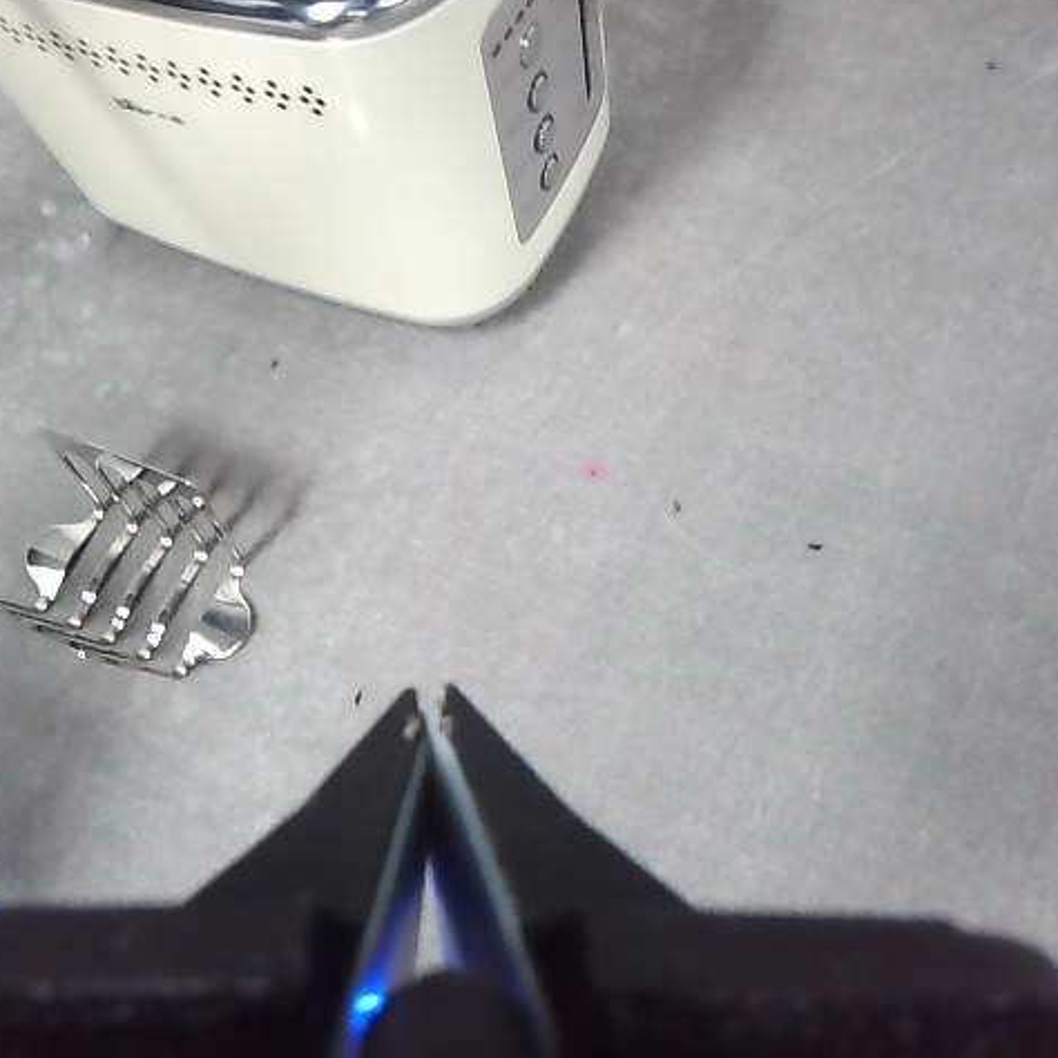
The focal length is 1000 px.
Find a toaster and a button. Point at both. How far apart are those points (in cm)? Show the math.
Toaster: pixel (376, 148), depth ≈ 33.6 cm
Button: pixel (539, 88), depth ≈ 35.7 cm
Offset across the image ≈ 6.3 cm
Depth offset = 35.7 - 33.6 = 2.1 cm
Distance = sqrt(offset across the image^2 + depth offset^2) = sqrt(6.3^2 + 2.1^2) = 6.6 cm
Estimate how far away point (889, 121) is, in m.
0.448
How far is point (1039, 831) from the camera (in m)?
0.334
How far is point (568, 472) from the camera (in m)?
0.417
